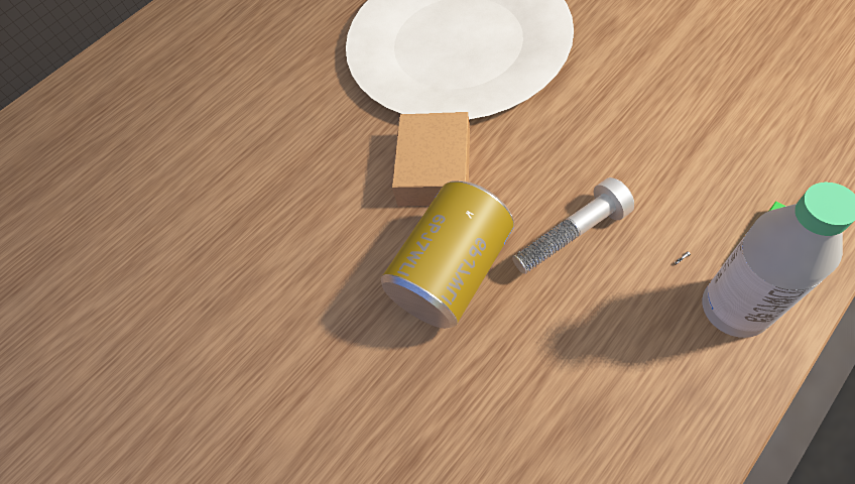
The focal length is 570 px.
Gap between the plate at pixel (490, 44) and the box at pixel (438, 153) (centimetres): 0.5
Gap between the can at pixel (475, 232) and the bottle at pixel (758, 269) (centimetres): 16.6
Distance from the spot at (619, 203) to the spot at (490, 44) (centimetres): 26.4
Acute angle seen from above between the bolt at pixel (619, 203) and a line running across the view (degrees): 34
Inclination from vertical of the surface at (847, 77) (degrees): 90
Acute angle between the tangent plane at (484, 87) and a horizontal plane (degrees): 16
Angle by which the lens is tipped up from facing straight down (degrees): 30
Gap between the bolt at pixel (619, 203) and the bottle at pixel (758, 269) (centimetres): 8.8
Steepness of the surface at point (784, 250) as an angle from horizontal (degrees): 66
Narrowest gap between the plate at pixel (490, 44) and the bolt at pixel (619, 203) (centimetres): 12.7
